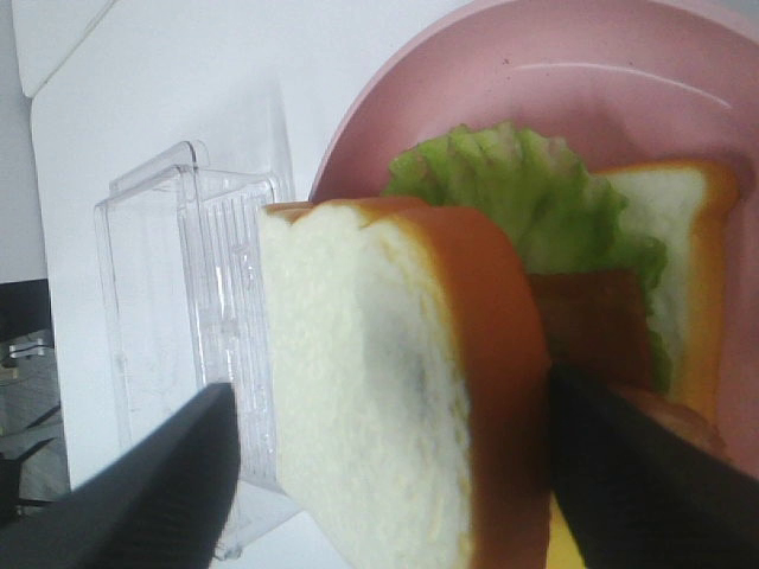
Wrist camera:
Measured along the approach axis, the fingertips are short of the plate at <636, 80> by 6 cm.
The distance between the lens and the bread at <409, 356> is 11 cm.
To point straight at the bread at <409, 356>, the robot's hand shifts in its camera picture up.
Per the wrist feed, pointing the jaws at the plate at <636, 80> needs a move up.
